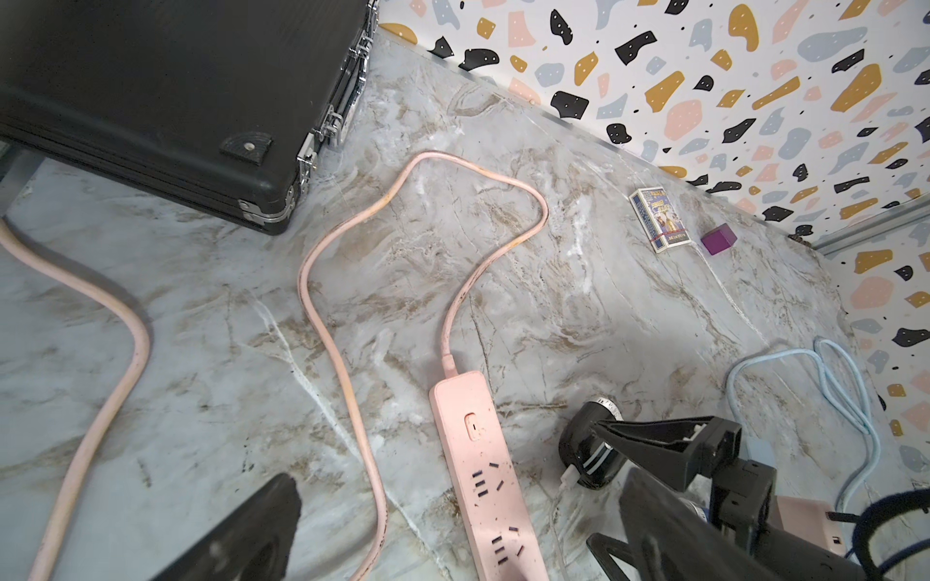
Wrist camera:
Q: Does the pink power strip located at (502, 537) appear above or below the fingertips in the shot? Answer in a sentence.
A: In the shot, the pink power strip located at (502, 537) is below the fingertips.
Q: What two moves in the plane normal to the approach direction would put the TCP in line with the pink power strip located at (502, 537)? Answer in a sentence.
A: In the plane perpendicular to the gripper's axis, the tool must move to align with the pink power strip by 3.0 centimeters right and 15.3 centimeters down.
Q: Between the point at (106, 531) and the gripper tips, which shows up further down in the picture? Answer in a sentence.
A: In the picture, the point at (106, 531) appears further down.
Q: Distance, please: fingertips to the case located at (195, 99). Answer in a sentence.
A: From the end effector fingertips to the case located at (195, 99) it is 27.1 centimeters.
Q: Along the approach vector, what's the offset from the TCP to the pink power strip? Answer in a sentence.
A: Only counting the approach direction, the pink power strip is forward of the fingertip plane by 7.2 centimeters.
